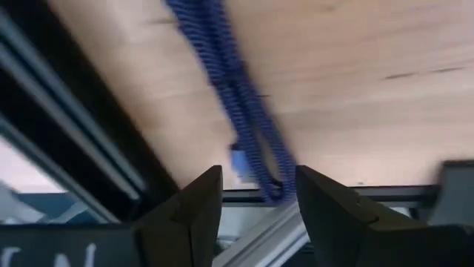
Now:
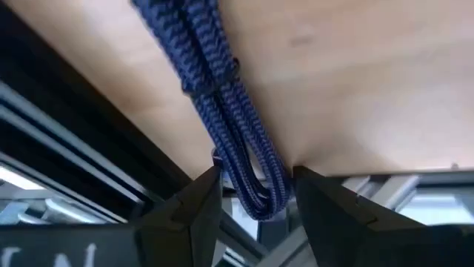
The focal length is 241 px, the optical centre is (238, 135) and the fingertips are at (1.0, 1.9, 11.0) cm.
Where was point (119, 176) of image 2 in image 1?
[126, 170]
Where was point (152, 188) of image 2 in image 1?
[152, 188]
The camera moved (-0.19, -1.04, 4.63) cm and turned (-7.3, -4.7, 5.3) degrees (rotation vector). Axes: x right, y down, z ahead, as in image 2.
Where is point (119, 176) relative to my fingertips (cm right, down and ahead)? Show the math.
In image 1: (126, 170)
Lens distortion: small
Corrected for the turn = (126, 170) rotated by (7.3, 4.7, -5.3) degrees = (153, 147)
Parallax in x = 153 - 119 = 34 px
Pixels from centre = 153 - 238 = -85 px
Depth = (focal length × move right - pixels from centre × move ahead) / parallax = (241 × (-0.19) - (-85) × 4.63) / 34 = (-45.79 - (-393.55)) / 34 = 347.76 / 34 = 10.2 cm
Right of the camera = (x - centre x) × depth / focal length = (119 - 238) × 10.2 / 241 = -5.0 cm
Down from the camera = (y - centre y) × depth / focal length = (176 - 135) × 10.2 / 241 = 1.7 cm
From the fingertips = (right, down, depth) - fingertips = (-5.0, 1.7, 10.2) - (1.0, 1.9, 11.0) = (-6.0, -0.2, -0.8) cm
If I closed now, would that point be between the fingertips? no
